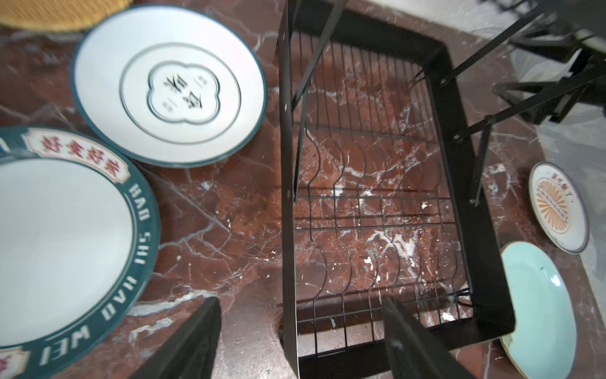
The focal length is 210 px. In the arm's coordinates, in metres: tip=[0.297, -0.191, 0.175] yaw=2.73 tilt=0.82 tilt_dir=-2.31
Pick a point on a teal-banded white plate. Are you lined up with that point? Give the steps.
Teal-banded white plate: at (65, 235)
Where the gripper would land if lowered straight down: (254, 277)
Error right in the image ≈ -0.178 m
Error up in the image ≈ 0.039 m
Image right, in the arm's axes = (cos(yaw), sin(yaw)) = (cos(2.73), sin(2.73)) = (-0.916, 0.400)
Image up, in the arm's axes = (-sin(yaw), cos(yaw)) = (-0.400, -0.916)
Move = error right × image right + error up × image up = -0.178 × (-0.916, 0.400) + 0.039 × (-0.400, -0.916) = (0.147, -0.107) m
New position = tip + move = (0.297, -0.191) + (0.147, -0.107) = (0.444, -0.298) m
Length of the move = √(0.147² + (-0.107)²) = 0.182 m
Lined up (within 0.02 m)? 0.182 ≥ 0.02, so no
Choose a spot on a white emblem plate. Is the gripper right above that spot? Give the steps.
White emblem plate: at (171, 85)
Where the gripper would land if lowered straight down: (254, 277)
Error right in the image ≈ -0.117 m
Error up in the image ≈ 0.210 m
Image right, in the arm's axes = (cos(yaw), sin(yaw)) = (cos(2.73), sin(2.73)) = (-0.916, 0.400)
Image up, in the arm's axes = (-sin(yaw), cos(yaw)) = (-0.400, -0.916)
Move = error right × image right + error up × image up = -0.117 × (-0.916, 0.400) + 0.210 × (-0.400, -0.916) = (0.023, -0.239) m
New position = tip + move = (0.297, -0.191) + (0.023, -0.239) = (0.320, -0.430) m
Length of the move = √(0.023² + (-0.239)²) = 0.240 m
Lined up (within 0.02 m)? 0.240 ≥ 0.02, so no
